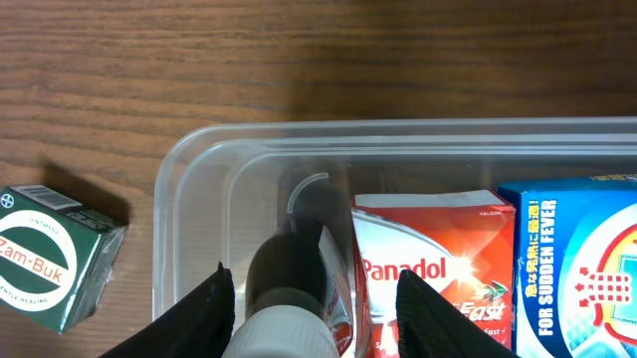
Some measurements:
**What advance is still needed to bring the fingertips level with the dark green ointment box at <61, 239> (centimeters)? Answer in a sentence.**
The forward distance from the fingertips along the approach axis to the dark green ointment box at <61, 239> is 7.1 centimeters.

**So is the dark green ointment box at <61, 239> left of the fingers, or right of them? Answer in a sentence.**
With respect to the fingers, the dark green ointment box at <61, 239> is located on the left.

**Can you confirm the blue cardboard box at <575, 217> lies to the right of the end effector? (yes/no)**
yes

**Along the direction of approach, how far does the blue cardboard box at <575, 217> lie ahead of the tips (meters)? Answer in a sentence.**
The forward offset of the blue cardboard box at <575, 217> from the gripper's fingertips along the gripper's pointing direction is 0.054 meters.

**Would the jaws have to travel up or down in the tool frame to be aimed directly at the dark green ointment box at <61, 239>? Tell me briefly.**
Shift down.

